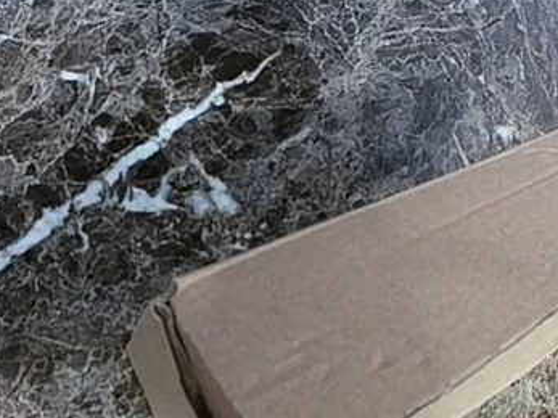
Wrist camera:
Depth-wise, pixel (341,381) or pixel (455,248): which comes first?
Answer: Pixel (341,381)
Give the depth of pixel (521,397) relative to the camera.
Answer: ~10.0 inches
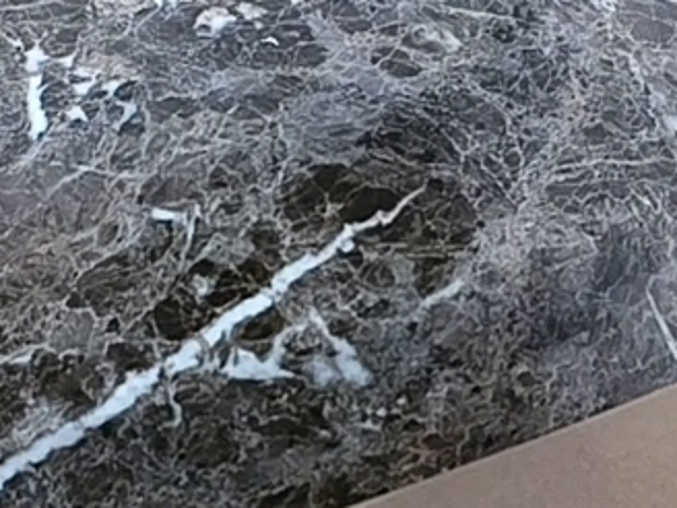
Give the depth of pixel (223,195) relative to the camera.
Answer: ~8.9 inches
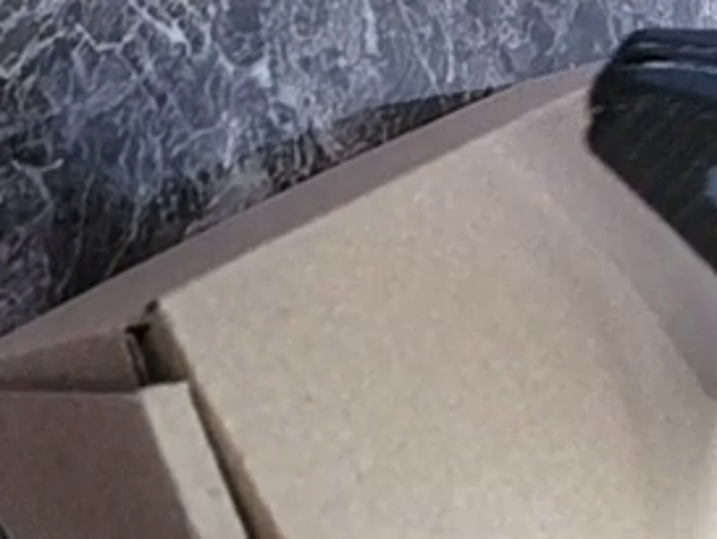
Give the depth of pixel (80,166) relative to the camera.
Answer: ~5.2 inches
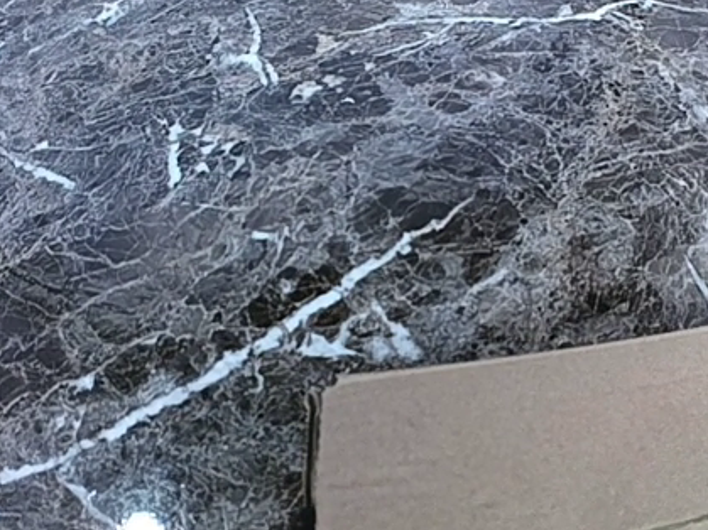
Give the depth of pixel (649,66) relative to the camera.
Answer: ~10.5 inches
